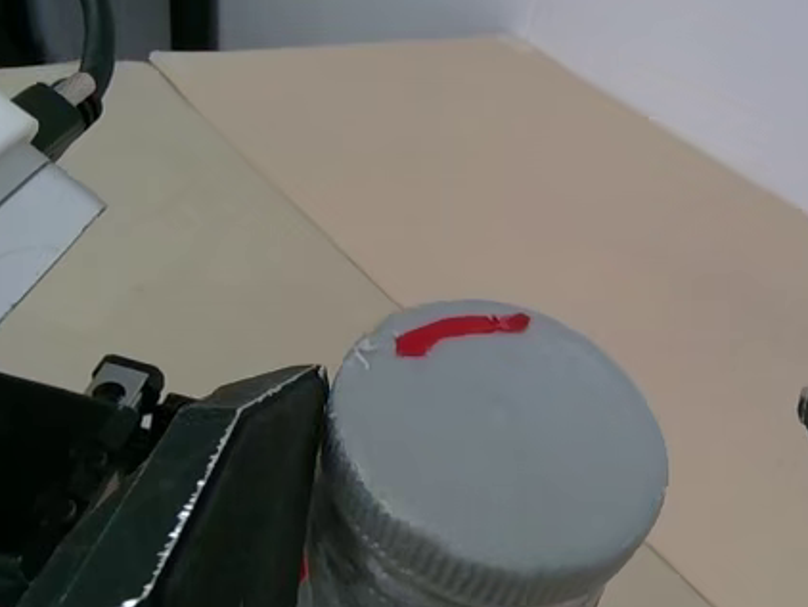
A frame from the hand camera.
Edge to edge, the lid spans 4.2cm.
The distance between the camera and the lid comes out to 8.4cm.
